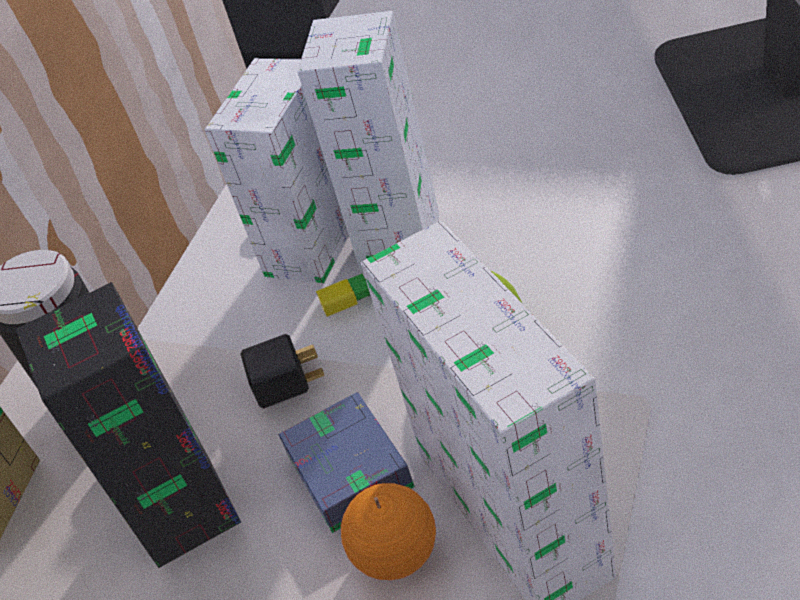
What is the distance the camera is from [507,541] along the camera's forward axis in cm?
65.9

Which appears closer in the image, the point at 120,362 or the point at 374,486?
the point at 120,362

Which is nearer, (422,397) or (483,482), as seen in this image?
(483,482)

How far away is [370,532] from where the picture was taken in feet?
2.275

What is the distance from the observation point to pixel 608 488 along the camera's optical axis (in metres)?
0.746

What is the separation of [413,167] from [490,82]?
0.279 m

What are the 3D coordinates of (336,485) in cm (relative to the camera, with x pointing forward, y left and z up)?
(75.8, 4.5, -13.3)

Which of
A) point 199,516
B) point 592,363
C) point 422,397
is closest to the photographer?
point 422,397

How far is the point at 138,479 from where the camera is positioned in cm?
71.2

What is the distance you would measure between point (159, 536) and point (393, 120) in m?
0.358

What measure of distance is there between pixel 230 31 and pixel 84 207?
470mm

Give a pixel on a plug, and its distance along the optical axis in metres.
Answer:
[278, 370], 0.839 metres

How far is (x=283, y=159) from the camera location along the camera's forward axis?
859mm

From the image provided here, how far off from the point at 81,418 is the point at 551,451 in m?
0.293

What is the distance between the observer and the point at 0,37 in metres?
1.254

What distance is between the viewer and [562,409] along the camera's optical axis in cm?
55.5

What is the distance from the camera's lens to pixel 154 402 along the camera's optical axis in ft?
2.227

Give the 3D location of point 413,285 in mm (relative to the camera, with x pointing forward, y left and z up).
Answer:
(628, -8, 9)
